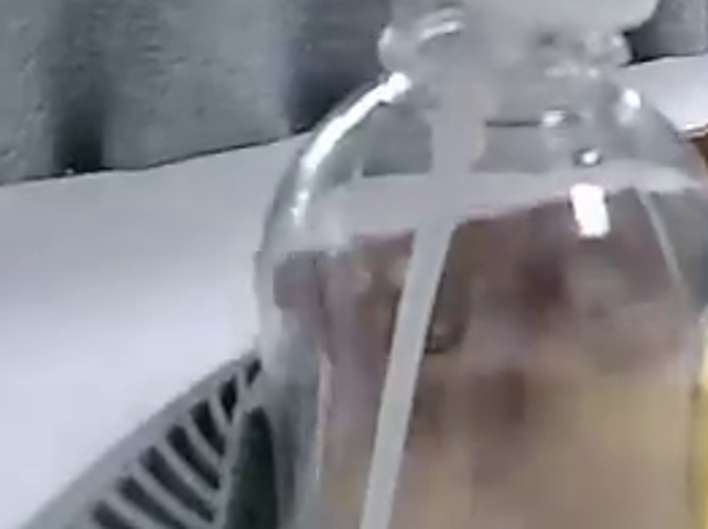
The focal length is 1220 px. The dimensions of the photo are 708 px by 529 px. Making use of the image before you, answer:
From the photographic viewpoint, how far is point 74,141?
0.465 metres

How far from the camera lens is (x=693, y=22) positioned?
519 mm

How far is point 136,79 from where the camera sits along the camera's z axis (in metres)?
0.453

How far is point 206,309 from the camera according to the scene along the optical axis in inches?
15.78

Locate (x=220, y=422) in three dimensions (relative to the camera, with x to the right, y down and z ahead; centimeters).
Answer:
(-1.2, 1.4, 11.5)

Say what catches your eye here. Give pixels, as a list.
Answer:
- clear bottle (487,368)

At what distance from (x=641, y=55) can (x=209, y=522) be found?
0.457 m

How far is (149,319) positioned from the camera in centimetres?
39.8

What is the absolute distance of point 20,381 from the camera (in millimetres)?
378

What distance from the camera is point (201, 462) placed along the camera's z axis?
0.361 feet

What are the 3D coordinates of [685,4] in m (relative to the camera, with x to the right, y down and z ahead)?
(0.143, -0.112, 0.512)

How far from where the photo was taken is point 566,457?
0.328 feet
